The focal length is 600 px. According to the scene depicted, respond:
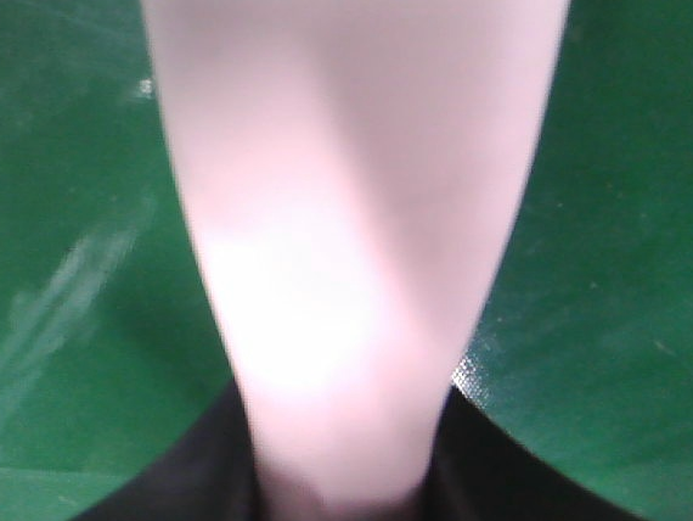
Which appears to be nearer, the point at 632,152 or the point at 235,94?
the point at 235,94

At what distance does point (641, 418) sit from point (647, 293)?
4.2 cm

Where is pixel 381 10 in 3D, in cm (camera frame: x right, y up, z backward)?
(0.4, 2.8, -6.7)

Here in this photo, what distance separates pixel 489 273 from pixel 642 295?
1.50 inches

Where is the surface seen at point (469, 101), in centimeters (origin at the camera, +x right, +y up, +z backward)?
(1.6, 2.0, -7.7)

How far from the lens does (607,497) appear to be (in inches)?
7.09

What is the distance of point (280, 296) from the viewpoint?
7.9 centimetres

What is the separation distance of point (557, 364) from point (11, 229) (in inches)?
5.16

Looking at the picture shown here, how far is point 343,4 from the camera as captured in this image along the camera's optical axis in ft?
0.23

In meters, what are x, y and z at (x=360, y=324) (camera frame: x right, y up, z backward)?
(0.002, -0.008, -0.080)

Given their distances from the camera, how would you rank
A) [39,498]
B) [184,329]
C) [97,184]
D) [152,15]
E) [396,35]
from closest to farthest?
1. [396,35]
2. [152,15]
3. [97,184]
4. [184,329]
5. [39,498]

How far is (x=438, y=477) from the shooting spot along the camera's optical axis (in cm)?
8.2

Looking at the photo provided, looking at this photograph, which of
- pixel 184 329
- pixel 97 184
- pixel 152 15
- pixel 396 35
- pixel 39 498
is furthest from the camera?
pixel 39 498

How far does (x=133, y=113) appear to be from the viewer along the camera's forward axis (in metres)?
0.11

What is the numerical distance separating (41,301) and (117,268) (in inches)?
0.89

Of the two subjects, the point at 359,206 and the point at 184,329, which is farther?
the point at 184,329

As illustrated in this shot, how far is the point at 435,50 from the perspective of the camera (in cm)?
6.9

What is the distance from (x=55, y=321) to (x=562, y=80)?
0.13 m

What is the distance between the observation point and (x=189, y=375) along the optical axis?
161 mm

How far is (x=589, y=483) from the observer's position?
17.8 cm

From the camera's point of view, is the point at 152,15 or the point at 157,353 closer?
the point at 152,15

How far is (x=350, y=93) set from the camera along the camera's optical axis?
7.1cm

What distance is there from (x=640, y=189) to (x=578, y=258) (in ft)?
0.06
